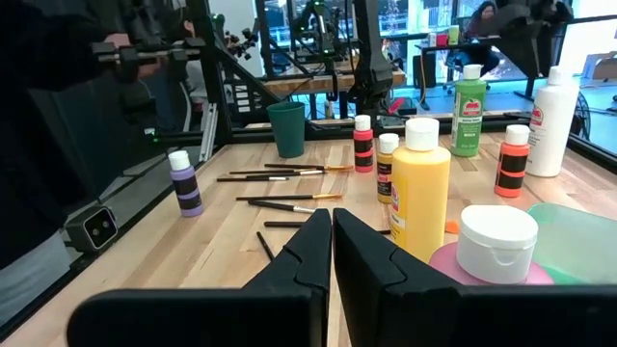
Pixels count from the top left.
Looking at the orange paint bottle seen at (x=515, y=146) and the tall white bottle seen at (x=557, y=95), the one that is larger in real life is the tall white bottle.
Horizontal move in the image needed to bring the tall yellow bottle seen at (x=420, y=159) to the purple bottle seen at (x=183, y=172): left.
The side of the image the purple bottle seen at (x=183, y=172) must move toward to reach the orange paint bottle seen at (x=515, y=146) is the right.
Camera depth of the tall yellow bottle seen at (x=420, y=159) relative to the orange paint bottle seen at (x=515, y=146): closer.
The horizontal direction the tall yellow bottle seen at (x=420, y=159) must move in the image to reach the tall white bottle seen at (x=557, y=95) is right.
Looking at the image, the tall white bottle seen at (x=557, y=95) is positioned relative to the purple bottle seen at (x=183, y=172) in this vertical direction: up.
